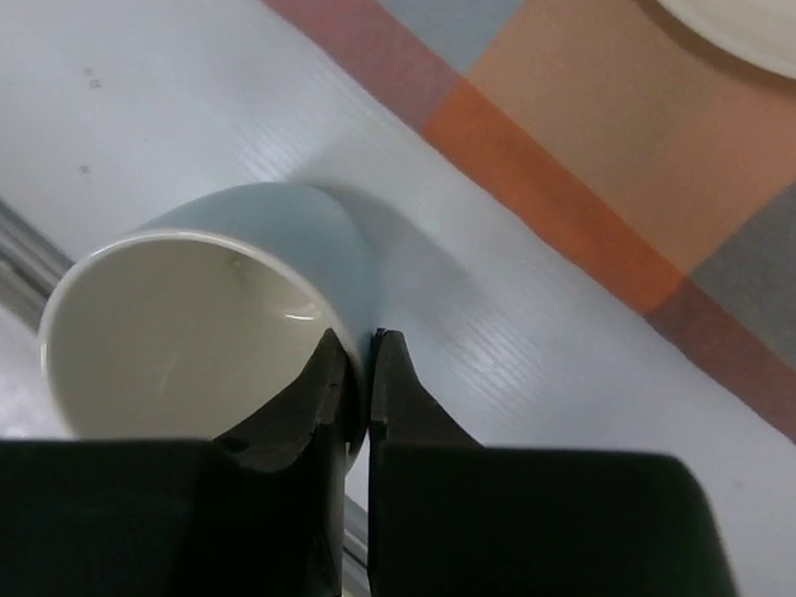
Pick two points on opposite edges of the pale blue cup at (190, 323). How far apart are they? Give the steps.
True size ≈ 11.9 cm
Endpoints: (46, 375), (374, 258)
Size in pixels = √((374 − 46)² + (375 − 258)²) = 348 px
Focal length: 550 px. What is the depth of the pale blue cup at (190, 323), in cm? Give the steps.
Distance = focal length × true size ÷ size in pixels = 550 × 11.9 ÷ 348 = 18.8 cm
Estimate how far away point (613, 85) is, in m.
0.179
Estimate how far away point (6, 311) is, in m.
0.282
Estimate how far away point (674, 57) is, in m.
0.172
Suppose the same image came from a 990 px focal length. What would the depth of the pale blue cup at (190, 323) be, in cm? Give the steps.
Distance = focal length × true size ÷ size in pixels = 990 × 11.9 ÷ 348 = 33.9 cm
